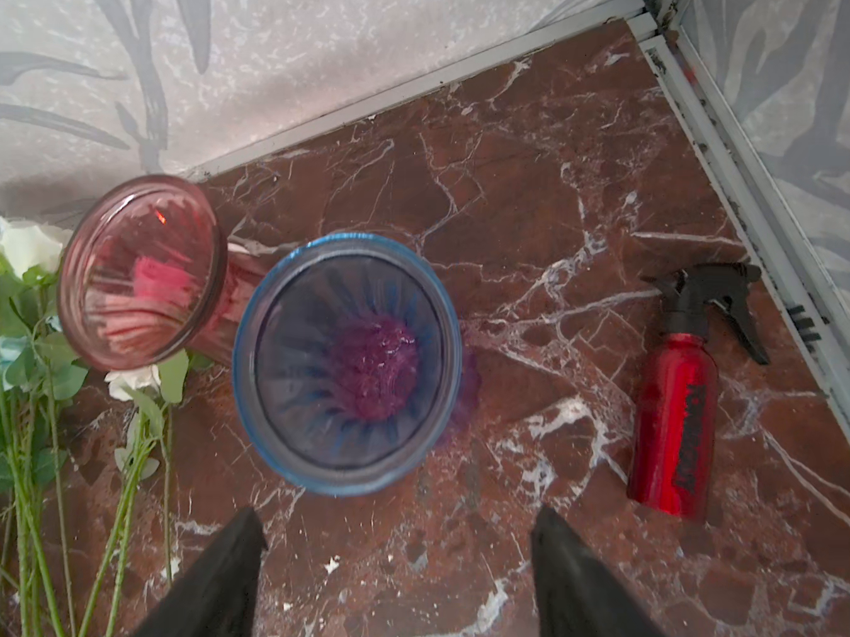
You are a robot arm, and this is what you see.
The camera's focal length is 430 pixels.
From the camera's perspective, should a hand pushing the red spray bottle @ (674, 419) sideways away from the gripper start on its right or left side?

left

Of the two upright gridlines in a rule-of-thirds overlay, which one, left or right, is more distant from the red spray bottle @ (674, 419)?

left

